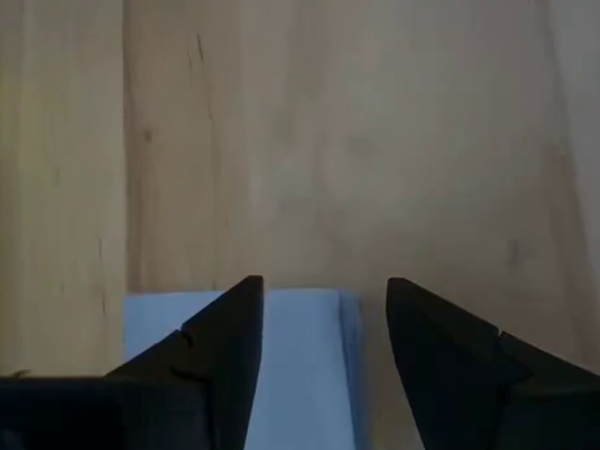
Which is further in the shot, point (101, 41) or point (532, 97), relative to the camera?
point (101, 41)

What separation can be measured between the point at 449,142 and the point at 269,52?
0.068m

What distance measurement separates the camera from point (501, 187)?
0.124 metres

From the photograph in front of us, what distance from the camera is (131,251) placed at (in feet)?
0.481

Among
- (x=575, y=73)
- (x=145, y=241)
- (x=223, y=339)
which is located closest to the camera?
(x=223, y=339)

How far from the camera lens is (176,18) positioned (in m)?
0.155

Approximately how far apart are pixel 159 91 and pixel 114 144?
26 millimetres

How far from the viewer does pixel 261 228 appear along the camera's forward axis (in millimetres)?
138

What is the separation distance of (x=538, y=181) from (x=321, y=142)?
6.5 cm

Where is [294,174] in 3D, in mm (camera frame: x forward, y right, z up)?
(138, -2, 17)

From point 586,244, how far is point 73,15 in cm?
19.8

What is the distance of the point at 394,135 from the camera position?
0.434 ft

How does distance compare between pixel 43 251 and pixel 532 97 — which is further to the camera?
pixel 43 251

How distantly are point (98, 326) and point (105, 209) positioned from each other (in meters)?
0.042

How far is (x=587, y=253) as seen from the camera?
0.382 feet

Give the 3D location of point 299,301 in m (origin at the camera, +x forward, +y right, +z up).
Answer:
(0.129, 0.000, -0.023)

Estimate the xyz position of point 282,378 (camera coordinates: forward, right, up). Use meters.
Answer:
(0.127, -0.005, -0.046)

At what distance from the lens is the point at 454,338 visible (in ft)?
0.238

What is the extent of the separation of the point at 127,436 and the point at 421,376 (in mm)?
64

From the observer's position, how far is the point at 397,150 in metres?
0.131

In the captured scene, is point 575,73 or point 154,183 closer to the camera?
point 575,73

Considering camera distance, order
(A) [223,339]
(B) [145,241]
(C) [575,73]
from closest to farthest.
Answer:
(A) [223,339]
(C) [575,73]
(B) [145,241]

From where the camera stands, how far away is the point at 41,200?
15.7 centimetres
